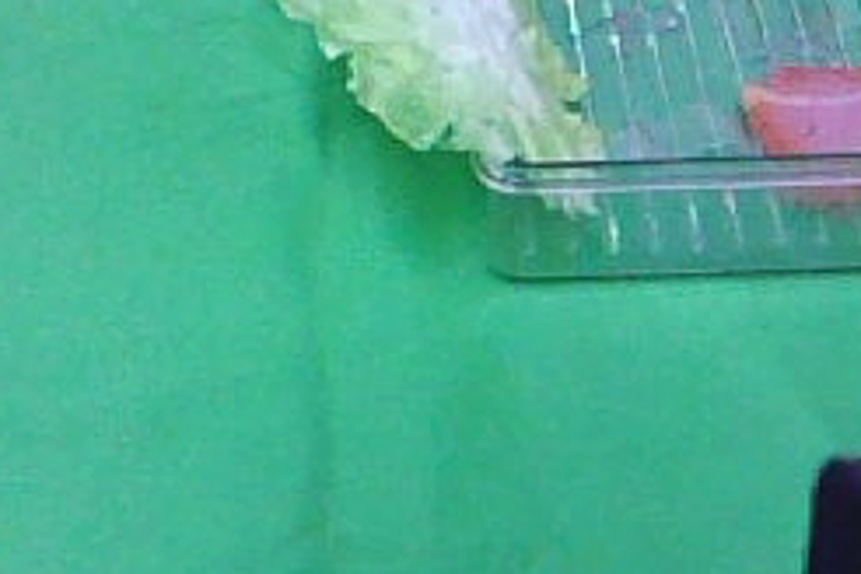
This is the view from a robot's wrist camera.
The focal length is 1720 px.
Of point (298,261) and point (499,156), point (298,261) is lower.
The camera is 36 cm above the table.
